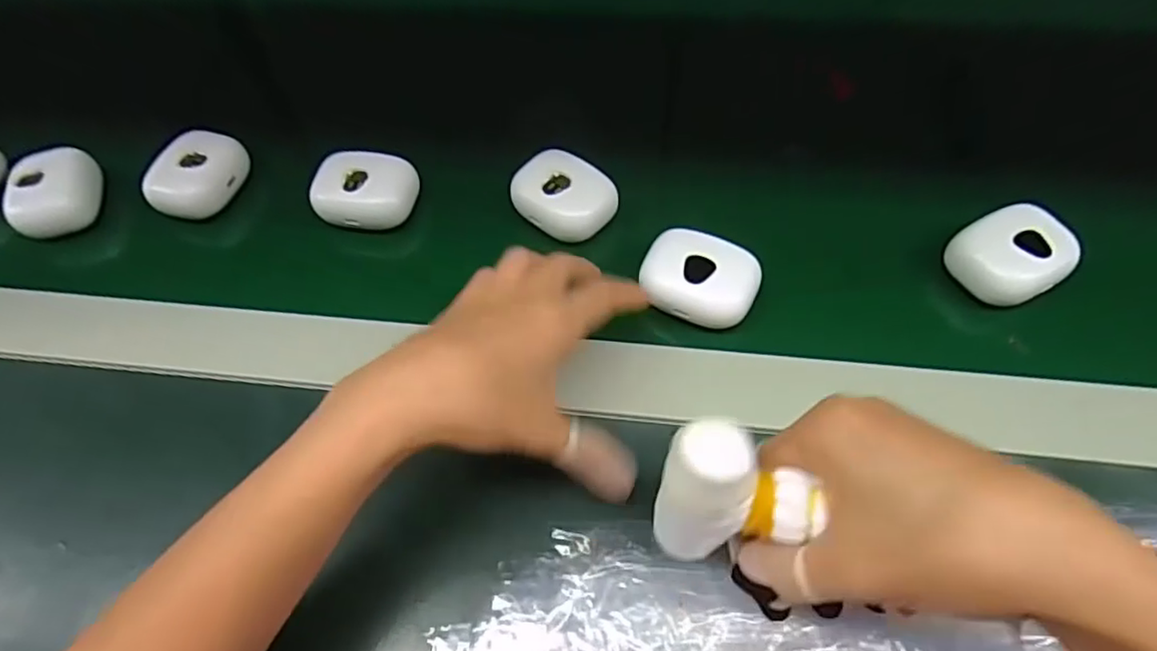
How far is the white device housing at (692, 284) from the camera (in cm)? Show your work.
Opposite edges: (645, 254), (755, 300)
True size ≈ 6.1 cm
Size in pixels = sqrt((755 - 645)^2 + (300 - 254)^2) = 119 px
Focal length ≈ 630 px
Distance from the camera = focal length * true size / size in pixels = 630 * 6.1 / 119 = 32.3 cm
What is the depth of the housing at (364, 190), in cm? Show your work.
Opposite edges: (309, 190), (419, 190)
True size ≈ 6.6 cm
Size in pixels = 419 - 309 = 110 px
Distance from the camera = focal length * true size / size in pixels = 630 * 6.6 / 110 = 37.8 cm
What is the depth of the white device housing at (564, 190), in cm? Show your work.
Opposite edges: (521, 166), (606, 225)
True size ≈ 5.9 cm
Size in pixels = sqrt((606 - 521)^2 + (225 - 166)^2) = 103 px
Distance from the camera = focal length * true size / size in pixels = 630 * 5.9 / 103 = 36.1 cm
